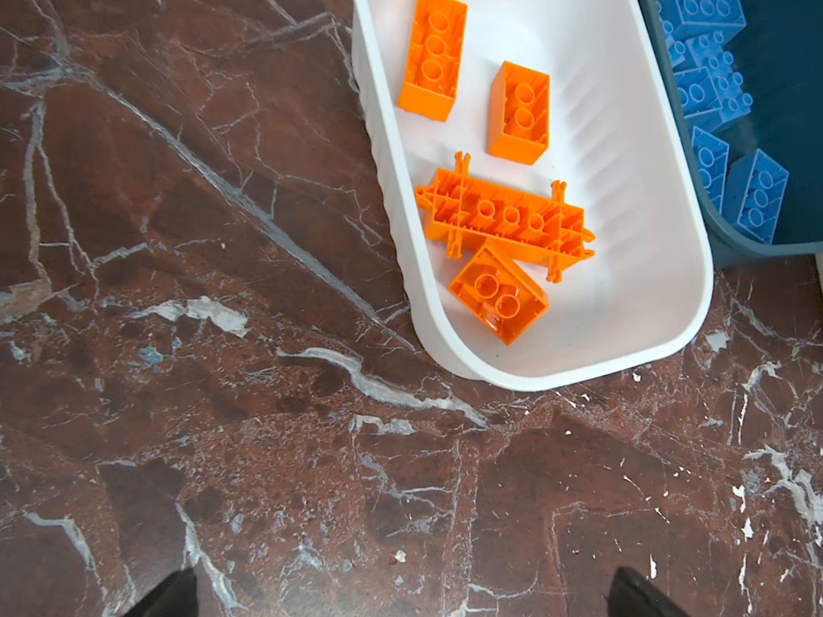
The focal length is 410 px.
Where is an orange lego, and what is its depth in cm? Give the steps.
Location: (438, 23)
Edges: (408, 52), (460, 61)
Span in pixels = √((460 − 408)² + (61 − 52)²) = 53 px
True span ≈ 3.1 cm
Distance = focal length × true span ÷ span in pixels = 410 × 3.1 ÷ 53 = 24.0 cm
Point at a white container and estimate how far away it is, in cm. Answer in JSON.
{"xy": [630, 302], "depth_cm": 25.8}
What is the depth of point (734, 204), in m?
0.292
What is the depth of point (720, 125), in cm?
30.4
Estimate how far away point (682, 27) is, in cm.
30.0
